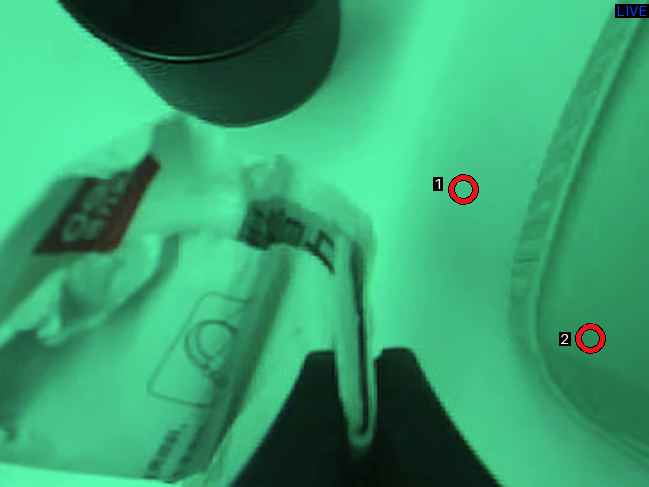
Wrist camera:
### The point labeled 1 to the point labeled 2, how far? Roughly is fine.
roughly 3 inches

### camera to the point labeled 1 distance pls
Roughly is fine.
I'd estimate 13 inches.

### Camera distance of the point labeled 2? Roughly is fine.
That's 13 inches.

